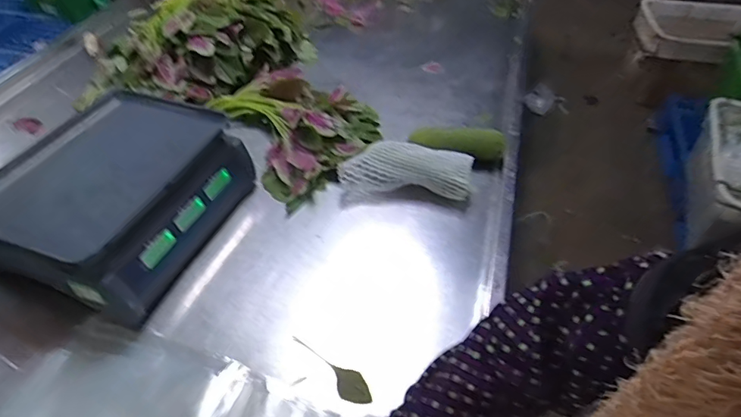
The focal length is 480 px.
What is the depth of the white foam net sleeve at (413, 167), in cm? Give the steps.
Opposite edges: (338, 166), (470, 178)
True size ≈ 23.0 cm
Apparent size = √((470 − 338)² + (178 − 166)²) = 133 px
Distance = focal length × true size ÷ apparent size = 480 × 23.0 ÷ 133 = 83.0 cm
